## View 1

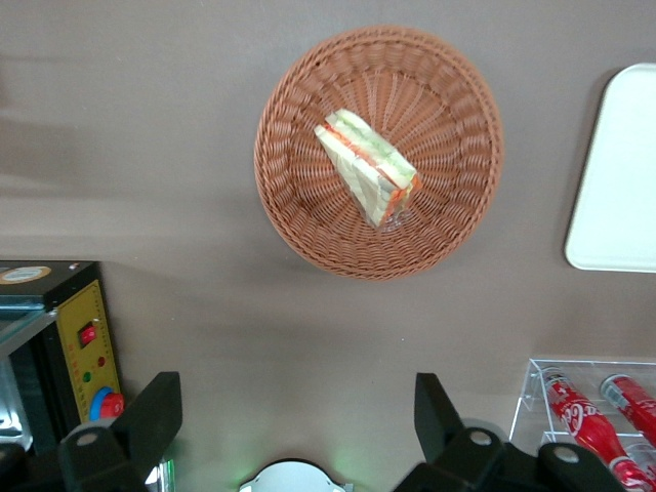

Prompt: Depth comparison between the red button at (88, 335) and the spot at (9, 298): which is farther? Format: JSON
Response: {"estimate": "red button at (88, 335)"}

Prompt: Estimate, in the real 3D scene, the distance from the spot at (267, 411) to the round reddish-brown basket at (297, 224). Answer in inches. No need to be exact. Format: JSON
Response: {"estimate_in": 13}

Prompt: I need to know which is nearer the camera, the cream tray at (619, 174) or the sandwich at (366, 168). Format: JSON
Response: {"estimate": "sandwich"}

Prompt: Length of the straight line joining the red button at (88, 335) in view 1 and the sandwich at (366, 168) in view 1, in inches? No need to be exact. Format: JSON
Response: {"estimate_in": 17}

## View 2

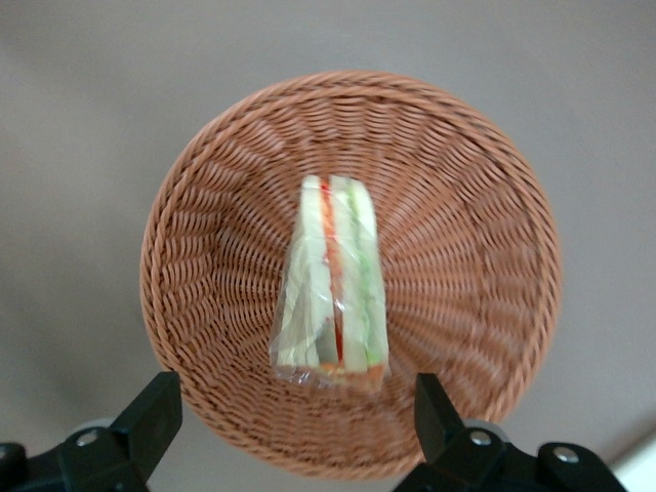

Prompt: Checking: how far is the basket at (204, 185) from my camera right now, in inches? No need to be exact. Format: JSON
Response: {"estimate_in": 11}

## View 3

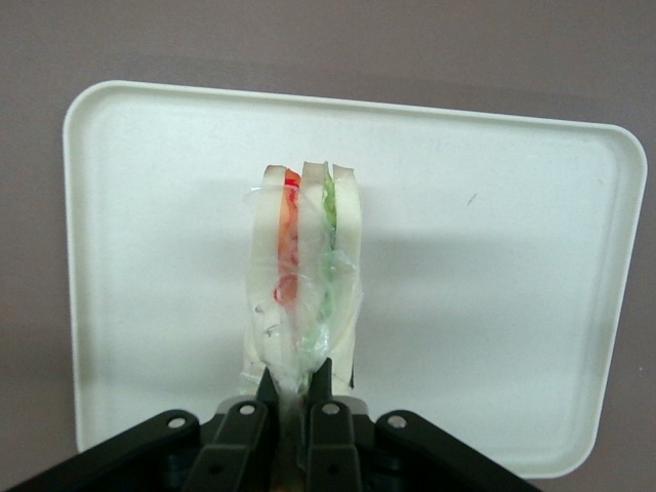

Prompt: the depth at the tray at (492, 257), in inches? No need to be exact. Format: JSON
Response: {"estimate_in": 11}

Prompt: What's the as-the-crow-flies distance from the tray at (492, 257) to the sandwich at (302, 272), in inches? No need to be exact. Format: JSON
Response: {"estimate_in": 7}

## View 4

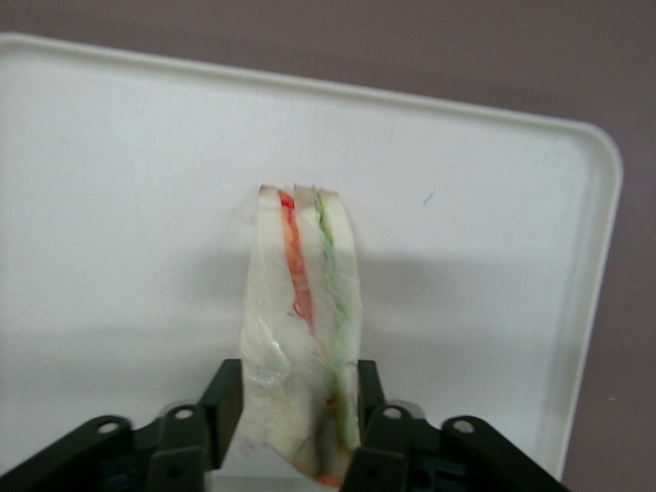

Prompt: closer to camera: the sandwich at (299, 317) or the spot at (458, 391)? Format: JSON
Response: {"estimate": "sandwich at (299, 317)"}

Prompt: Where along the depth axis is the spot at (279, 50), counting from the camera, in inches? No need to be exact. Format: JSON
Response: {"estimate_in": 9}

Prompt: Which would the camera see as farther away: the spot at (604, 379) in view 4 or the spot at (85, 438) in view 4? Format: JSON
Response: {"estimate": "spot at (604, 379) in view 4"}

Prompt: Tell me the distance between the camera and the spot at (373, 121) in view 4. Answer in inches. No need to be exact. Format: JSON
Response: {"estimate_in": 9}

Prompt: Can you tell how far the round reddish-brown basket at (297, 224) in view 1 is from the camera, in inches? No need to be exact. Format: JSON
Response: {"estimate_in": 20}

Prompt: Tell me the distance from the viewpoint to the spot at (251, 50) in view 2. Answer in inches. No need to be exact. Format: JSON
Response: {"estimate_in": 12}

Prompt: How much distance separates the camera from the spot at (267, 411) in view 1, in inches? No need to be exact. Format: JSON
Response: {"estimate_in": 26}

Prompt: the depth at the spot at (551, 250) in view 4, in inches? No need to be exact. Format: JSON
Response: {"estimate_in": 10}

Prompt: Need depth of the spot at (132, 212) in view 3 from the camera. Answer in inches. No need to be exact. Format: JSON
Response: {"estimate_in": 10}

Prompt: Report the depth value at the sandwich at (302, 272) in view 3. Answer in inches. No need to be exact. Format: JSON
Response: {"estimate_in": 6}

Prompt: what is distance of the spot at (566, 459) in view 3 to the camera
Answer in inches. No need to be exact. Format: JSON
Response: {"estimate_in": 13}

